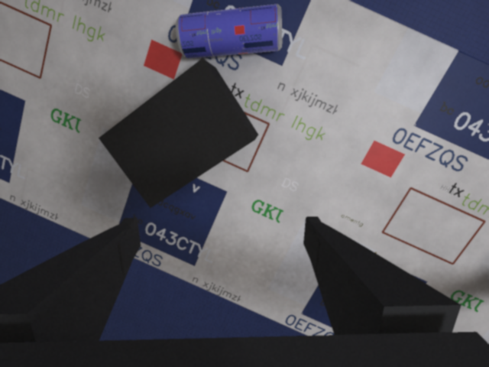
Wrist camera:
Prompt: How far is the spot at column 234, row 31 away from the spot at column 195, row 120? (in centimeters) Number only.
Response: 11.9

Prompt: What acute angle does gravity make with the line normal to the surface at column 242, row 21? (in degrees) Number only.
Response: 12

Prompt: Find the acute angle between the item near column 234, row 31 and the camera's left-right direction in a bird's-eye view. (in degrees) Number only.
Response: 4

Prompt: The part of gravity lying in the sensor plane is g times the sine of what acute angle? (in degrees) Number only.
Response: 16

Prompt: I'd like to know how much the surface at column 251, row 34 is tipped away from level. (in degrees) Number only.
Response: 24

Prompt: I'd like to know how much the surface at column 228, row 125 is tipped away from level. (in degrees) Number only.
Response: 0

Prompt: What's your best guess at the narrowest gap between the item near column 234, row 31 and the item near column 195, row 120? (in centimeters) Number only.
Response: 1.1

